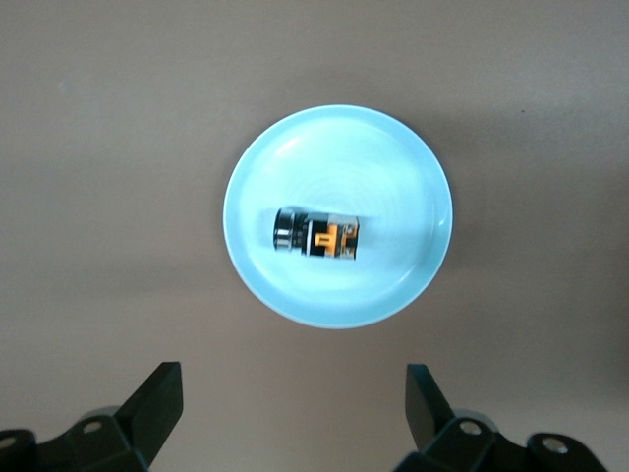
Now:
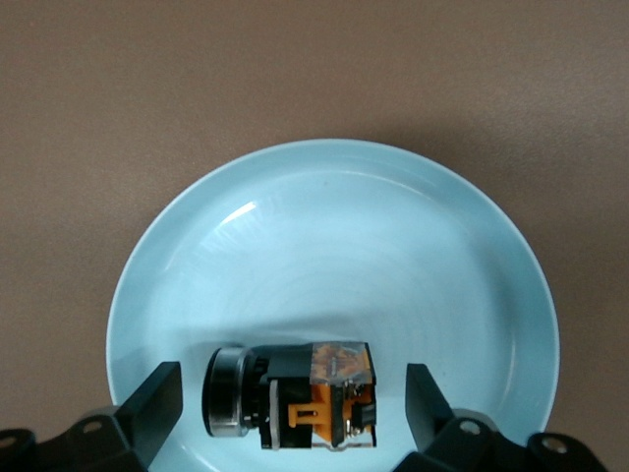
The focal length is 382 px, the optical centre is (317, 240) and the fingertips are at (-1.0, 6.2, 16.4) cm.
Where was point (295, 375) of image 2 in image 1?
[320, 220]
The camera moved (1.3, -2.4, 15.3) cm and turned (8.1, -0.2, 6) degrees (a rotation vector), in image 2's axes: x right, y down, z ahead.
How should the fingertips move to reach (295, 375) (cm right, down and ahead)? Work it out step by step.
Same point in image 1: (320, 220)
Lens distortion: small
With the camera's turn undone = (320, 220) rotated by (-8.1, 0.2, -6) degrees = (322, 274)
Parallax in y = 274 - 375 = -101 px
Pixels from centre = 274 - 240 = 34 px
Depth = (focal length × move down - pixels from centre × move ahead) / parallax = (382 × (-2.4) - 34 × 15.3) / (-101) = (-916.8 - 520.2) / (-101) = -1437 / (-101) = 14.2 cm
Right of the camera = (x - centre x) × depth / focal length = (295 - 317) × 14.2 / 382 = -0.8 cm
Down from the camera = (y - centre y) × depth / focal length = (375 - 240) × 14.2 / 382 = 5.0 cm
Offset = (right, down, depth) - fingertips = (-0.8, 5.0, 14.2) - (-1.0, 6.2, 16.4) = (0.2, -1.2, -2.2) cm
Would closing now pinch that exact spot? maybe
